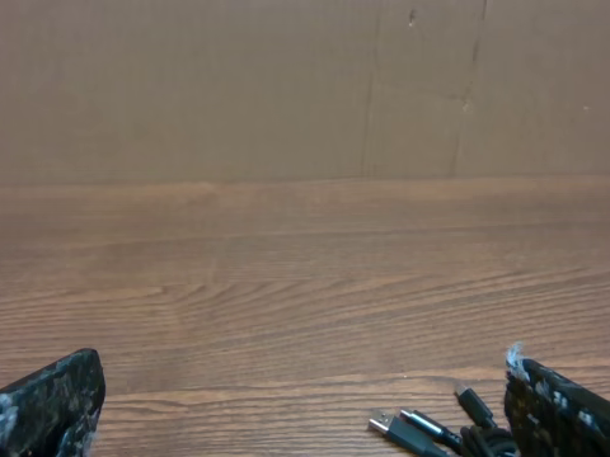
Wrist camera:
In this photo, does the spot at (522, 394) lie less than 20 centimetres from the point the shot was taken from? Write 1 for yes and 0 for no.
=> 1
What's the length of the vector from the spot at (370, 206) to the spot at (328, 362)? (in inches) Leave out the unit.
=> 11.0
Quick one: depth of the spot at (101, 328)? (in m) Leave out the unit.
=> 0.348
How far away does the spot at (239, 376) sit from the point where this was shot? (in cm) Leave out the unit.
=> 30.6
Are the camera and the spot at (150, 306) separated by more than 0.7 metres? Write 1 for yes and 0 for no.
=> 0
